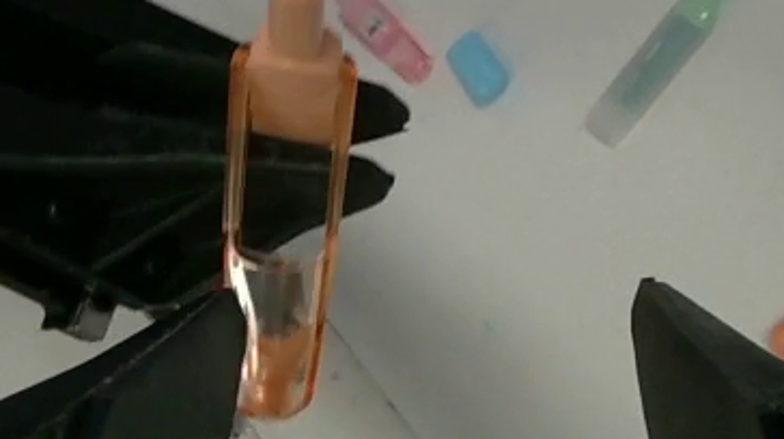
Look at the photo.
Lateral alignment with the pink pen at (365,13): which direction should the gripper move?
left
From the camera's perspective, does the hand sit right or left of the mint pen at (690,20)?
left
Is the blue eraser to the right of the pink pen at (365,13) or to the left of it, in the image?
right
